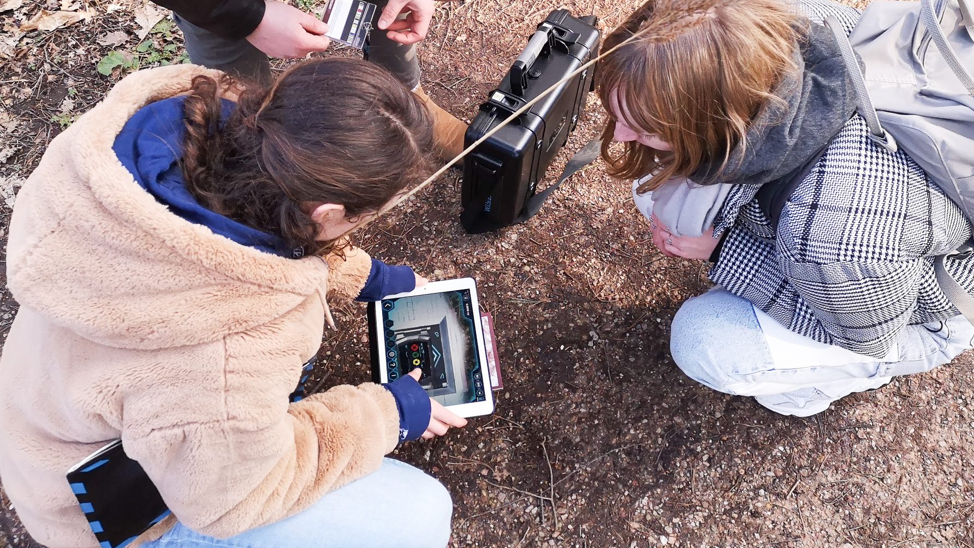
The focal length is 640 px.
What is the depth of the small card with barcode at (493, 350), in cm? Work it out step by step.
Edges: (485, 312), (497, 389)
Real size ≈ 27.0 cm
Apparent size = √((497 - 485)² + (389 - 312)²) = 78 px
Depth = focal length × real size / apparent size = 640 × 27.0 / 78 = 221.5 cm
